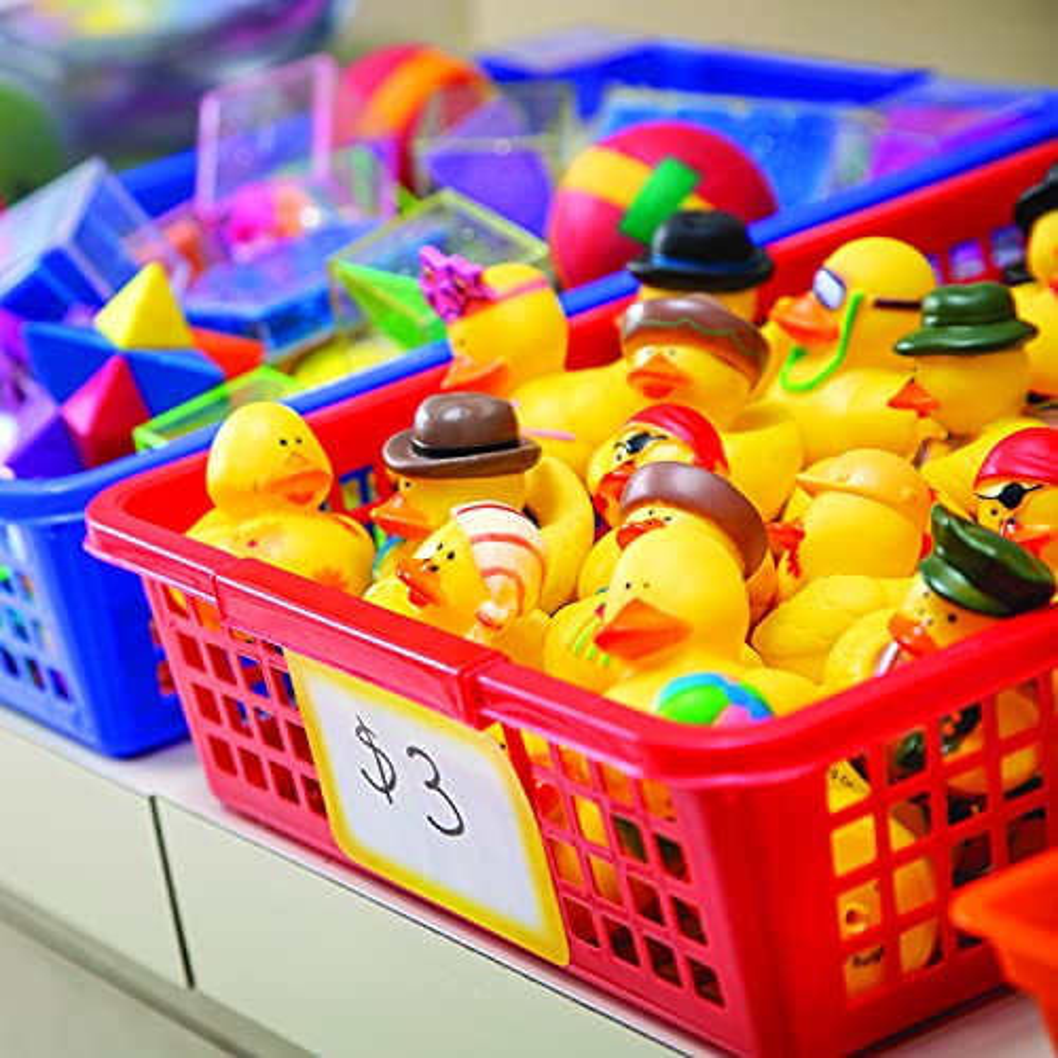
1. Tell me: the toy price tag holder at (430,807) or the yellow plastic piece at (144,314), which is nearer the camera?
The toy price tag holder.
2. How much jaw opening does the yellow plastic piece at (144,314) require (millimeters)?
31 millimeters.
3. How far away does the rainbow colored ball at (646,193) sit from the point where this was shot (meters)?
1.078 meters.
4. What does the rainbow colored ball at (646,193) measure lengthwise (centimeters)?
8.0 centimeters.
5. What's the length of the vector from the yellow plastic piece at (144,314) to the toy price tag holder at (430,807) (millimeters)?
273 millimeters.
